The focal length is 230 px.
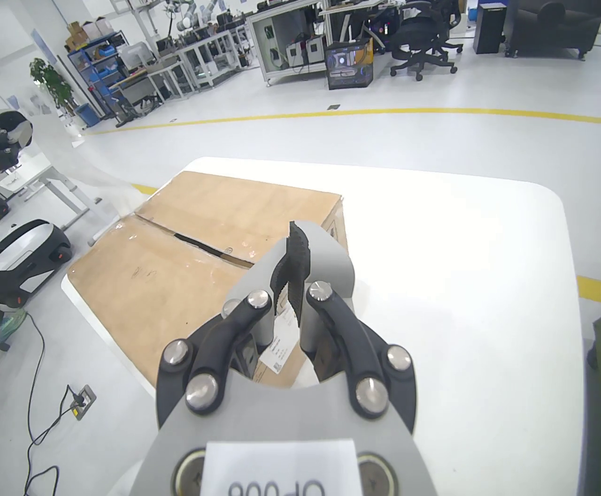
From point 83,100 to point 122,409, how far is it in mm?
6638

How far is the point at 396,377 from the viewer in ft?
0.213

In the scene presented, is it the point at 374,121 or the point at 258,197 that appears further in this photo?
the point at 374,121

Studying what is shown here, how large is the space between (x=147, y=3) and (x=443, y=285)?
6737 mm

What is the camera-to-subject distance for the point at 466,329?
10.69 inches

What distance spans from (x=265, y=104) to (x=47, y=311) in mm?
2985

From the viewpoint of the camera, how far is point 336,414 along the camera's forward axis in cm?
5.5

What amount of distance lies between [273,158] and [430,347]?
1.907m

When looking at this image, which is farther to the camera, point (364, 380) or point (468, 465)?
point (468, 465)

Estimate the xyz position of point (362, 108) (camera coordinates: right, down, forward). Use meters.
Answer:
(0.682, -1.271, 2.108)

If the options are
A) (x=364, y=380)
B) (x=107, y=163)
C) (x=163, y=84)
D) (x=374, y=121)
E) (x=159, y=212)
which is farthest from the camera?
(x=163, y=84)

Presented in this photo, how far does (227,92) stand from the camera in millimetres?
3765

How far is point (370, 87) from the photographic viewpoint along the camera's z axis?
7.826 ft

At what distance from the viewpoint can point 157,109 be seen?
4.451 metres

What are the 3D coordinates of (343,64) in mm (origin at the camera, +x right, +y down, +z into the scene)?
(592, -1972, 2415)

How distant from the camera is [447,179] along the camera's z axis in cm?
43.9

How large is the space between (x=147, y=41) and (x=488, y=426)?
6833mm

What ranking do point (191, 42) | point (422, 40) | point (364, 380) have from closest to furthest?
1. point (364, 380)
2. point (422, 40)
3. point (191, 42)

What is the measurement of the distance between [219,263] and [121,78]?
6.324 meters

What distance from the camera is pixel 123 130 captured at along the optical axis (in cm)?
403.4

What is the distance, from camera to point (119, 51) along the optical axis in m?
4.075

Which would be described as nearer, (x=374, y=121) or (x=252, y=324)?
(x=252, y=324)

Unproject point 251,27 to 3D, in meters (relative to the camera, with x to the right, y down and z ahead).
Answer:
(-0.537, -2.930, 2.920)
